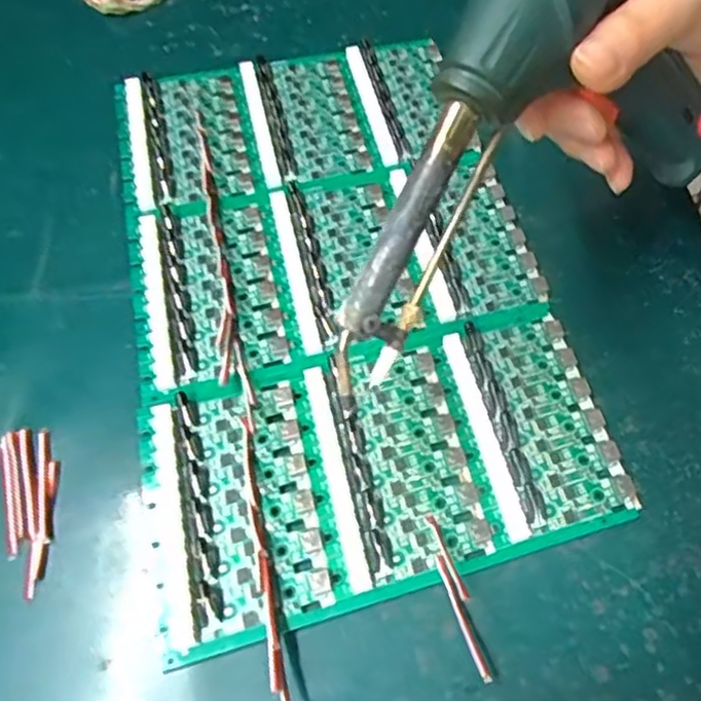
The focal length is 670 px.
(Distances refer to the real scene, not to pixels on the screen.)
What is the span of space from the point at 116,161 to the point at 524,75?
0.820 ft

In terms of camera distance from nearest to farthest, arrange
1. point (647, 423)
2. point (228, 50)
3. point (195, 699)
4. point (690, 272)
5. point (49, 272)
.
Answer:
point (195, 699), point (647, 423), point (690, 272), point (49, 272), point (228, 50)

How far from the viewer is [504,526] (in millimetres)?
262

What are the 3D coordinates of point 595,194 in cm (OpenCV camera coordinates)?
(13.4, -8.5, 34.4)

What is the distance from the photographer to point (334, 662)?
249mm

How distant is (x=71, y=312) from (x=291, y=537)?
153 mm

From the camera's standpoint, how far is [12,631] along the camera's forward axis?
269 mm

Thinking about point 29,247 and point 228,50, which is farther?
point 228,50

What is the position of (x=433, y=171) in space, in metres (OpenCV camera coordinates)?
(0.028, -0.059, 0.217)

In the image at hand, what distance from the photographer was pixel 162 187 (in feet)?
1.222

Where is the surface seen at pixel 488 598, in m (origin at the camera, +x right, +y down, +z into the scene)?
(0.054, 0.095, 0.252)

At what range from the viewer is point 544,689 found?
0.767 ft

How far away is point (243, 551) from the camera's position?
10.67 inches

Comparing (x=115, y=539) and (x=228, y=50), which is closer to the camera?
(x=115, y=539)

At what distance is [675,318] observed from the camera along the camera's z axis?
0.301 m

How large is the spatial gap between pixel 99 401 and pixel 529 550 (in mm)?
195

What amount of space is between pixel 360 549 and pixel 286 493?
0.039 meters

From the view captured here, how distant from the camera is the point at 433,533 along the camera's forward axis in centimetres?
26.5

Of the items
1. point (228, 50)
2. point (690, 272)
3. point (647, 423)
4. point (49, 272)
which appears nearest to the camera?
point (647, 423)

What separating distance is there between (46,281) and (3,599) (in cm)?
14.4

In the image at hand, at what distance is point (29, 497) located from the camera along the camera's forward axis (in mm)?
293

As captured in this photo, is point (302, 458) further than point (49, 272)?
No

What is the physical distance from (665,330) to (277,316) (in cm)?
18.5
